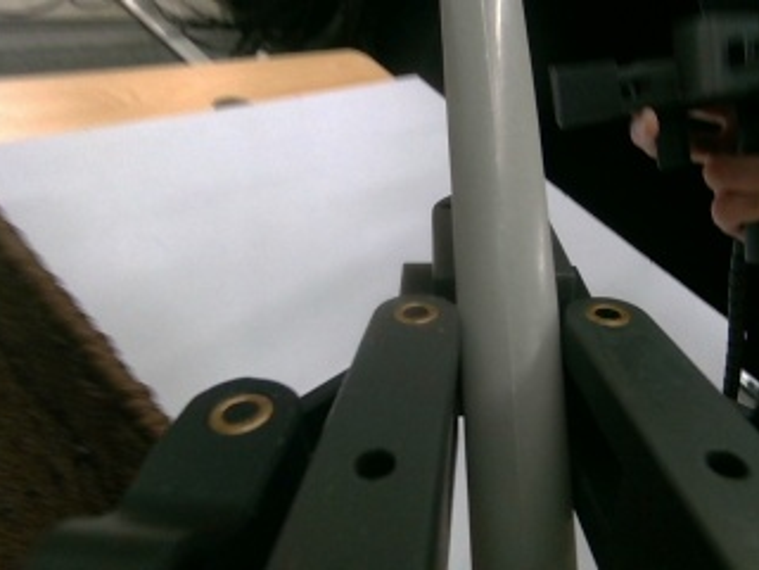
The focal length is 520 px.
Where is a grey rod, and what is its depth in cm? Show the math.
Location: (506, 298)
Opposite edges: (460, 287), (554, 281)
Size in the image = sqrt((554 - 460)**2 + (287 - 281)**2) = 94 px
Physical size ~ 1.6 cm
Depth = focal length * physical size / size in the image = 520 * 1.6 / 94 = 8.9 cm
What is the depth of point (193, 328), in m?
0.30
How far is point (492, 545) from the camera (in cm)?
7.6
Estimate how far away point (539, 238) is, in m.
0.09
